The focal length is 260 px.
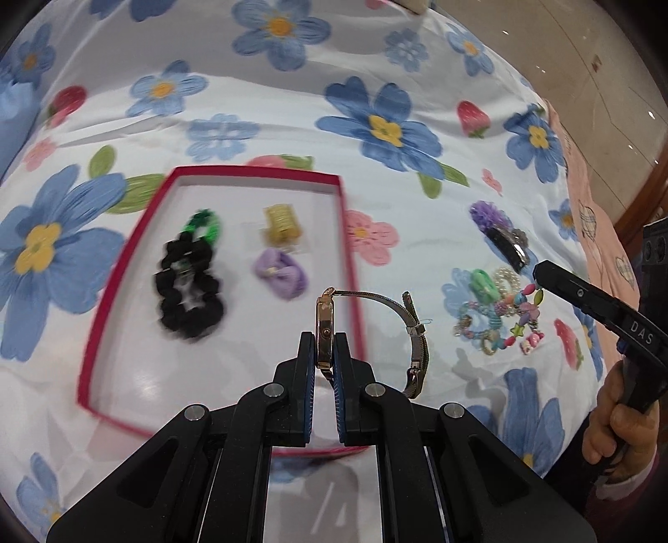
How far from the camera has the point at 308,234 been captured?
26.9 cm

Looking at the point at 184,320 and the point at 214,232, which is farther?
the point at 214,232

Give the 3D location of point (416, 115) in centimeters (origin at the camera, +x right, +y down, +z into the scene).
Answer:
(21.5, -36.2, 47.8)

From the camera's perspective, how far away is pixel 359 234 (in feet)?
0.94

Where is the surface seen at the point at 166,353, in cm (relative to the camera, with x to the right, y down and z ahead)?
(-12.2, 6.2, 16.8)

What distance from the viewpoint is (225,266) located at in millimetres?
228

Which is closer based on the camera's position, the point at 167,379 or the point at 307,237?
the point at 167,379

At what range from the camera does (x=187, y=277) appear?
0.19m

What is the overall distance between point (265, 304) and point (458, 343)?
195mm

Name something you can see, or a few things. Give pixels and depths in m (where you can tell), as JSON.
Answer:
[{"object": "black scrunchie", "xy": [188, 287], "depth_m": 0.187}, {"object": "yellow clip", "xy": [282, 223], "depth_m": 0.236}, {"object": "green tie", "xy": [202, 223]}, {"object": "rose-gold wristwatch", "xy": [323, 326], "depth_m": 0.116}, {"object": "red-rimmed tray", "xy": [345, 252], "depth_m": 0.248}, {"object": "purple scrunchie", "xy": [282, 272], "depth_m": 0.219}]

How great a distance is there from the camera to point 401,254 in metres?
0.28

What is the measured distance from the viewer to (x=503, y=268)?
31.2 centimetres

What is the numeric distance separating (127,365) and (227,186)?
231 mm

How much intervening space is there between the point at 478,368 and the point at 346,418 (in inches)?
8.84

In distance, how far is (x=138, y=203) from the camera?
0.24m

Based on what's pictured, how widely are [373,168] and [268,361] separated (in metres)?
0.31

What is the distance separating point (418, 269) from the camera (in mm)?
278
